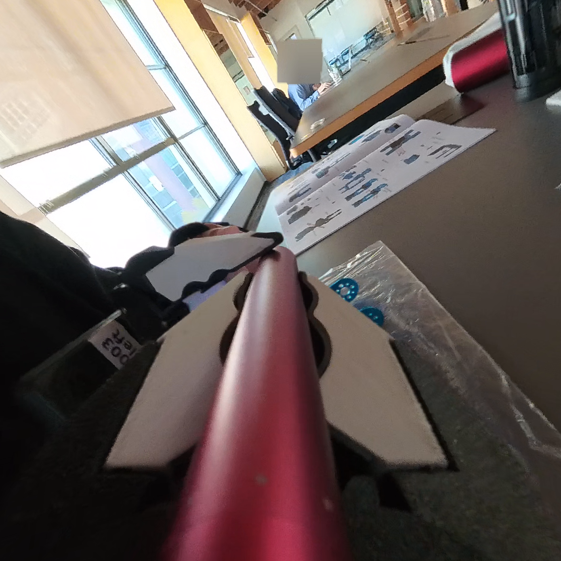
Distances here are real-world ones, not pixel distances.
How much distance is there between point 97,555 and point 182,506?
1.3 cm

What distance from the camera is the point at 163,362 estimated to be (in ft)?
0.28

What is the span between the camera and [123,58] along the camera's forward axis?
10.444ft

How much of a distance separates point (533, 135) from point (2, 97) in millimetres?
2496

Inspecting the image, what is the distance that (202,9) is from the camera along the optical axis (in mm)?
4774

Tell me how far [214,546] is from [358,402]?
4.1 cm

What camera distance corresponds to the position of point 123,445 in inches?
2.48

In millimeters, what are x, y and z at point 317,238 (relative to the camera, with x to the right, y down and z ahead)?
(49, -52, 452)

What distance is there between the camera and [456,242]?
0.28 metres

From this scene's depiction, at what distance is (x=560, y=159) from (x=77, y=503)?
38.7 cm

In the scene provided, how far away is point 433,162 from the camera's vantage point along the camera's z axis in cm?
43.2

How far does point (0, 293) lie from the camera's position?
28.3 cm

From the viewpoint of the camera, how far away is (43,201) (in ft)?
6.59

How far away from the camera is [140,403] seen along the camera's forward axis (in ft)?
0.24

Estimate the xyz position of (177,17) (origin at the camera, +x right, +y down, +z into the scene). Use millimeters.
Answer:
(-1267, -3149, 4281)

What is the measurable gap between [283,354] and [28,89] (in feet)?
9.05

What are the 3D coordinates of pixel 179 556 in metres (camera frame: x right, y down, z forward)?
(-0.015, 0.040, 0.043)

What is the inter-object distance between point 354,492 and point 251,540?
2.0 cm
